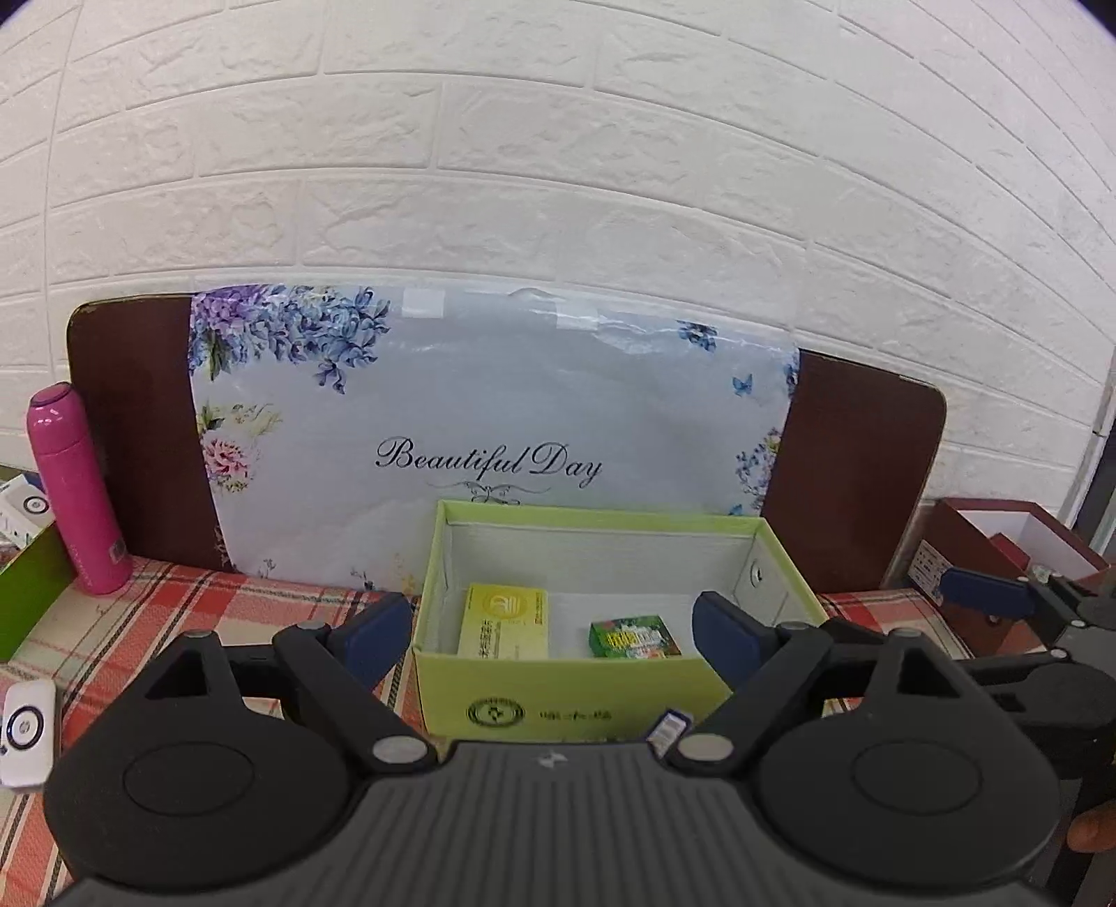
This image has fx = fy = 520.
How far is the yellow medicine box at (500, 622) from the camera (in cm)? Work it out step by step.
True span ~ 6.7 cm
Opposite edges: (461, 620), (548, 625)
Span in pixels = sqrt((548 - 461)**2 + (625 - 620)**2) = 87 px
Distance from the camera = focal length * true span / span in pixels = 520 * 6.7 / 87 = 40.0 cm
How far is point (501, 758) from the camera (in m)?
0.061
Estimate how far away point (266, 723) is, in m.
0.061
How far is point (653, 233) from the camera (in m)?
0.349
